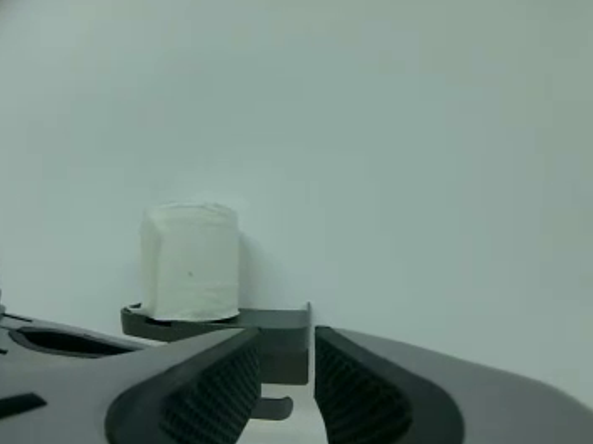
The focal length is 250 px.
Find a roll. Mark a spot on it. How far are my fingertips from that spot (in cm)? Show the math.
Where the fingertips would meet: at (271, 323), depth ~ 10.7 cm
Roll: at (193, 263), depth ~ 19.2 cm
Forward = object depth - fingertip depth = 19.2 - 10.7 = 8.5 cm
Right of the fingertips ~ -6.7 cm
Down from the fingertips ~ -0.6 cm
Straight-line distance = sqrt(forward**2 + right**2 + down**2) = sqrt(8.5**2 + (-6.7)**2 + (-0.6)**2) = 10.8 cm
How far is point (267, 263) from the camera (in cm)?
27.8
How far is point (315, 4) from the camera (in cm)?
34.7
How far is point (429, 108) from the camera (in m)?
0.296
